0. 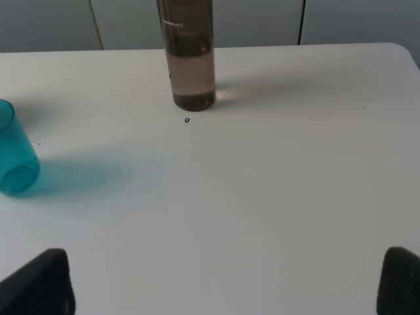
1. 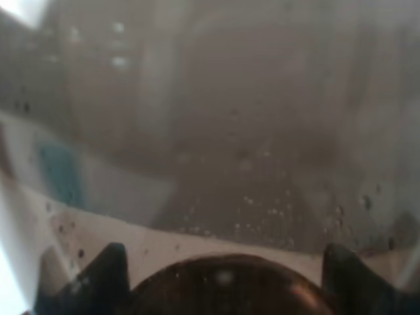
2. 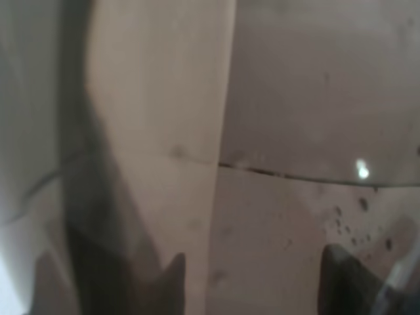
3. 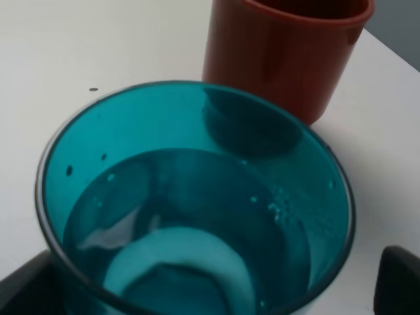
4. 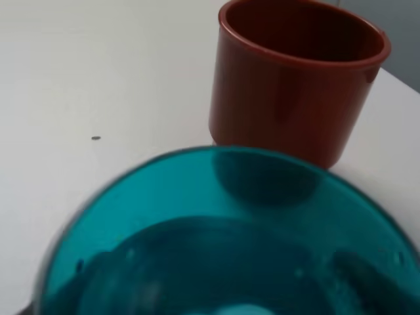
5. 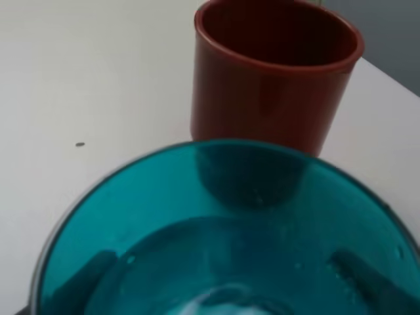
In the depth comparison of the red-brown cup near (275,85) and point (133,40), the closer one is the red-brown cup near (275,85).
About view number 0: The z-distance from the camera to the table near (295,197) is 40.8 cm.
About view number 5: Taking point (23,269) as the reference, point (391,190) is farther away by 5.9 cm.
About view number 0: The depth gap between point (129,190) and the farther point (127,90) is 12.2 cm.
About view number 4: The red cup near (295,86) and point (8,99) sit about 19.3 cm from each other.
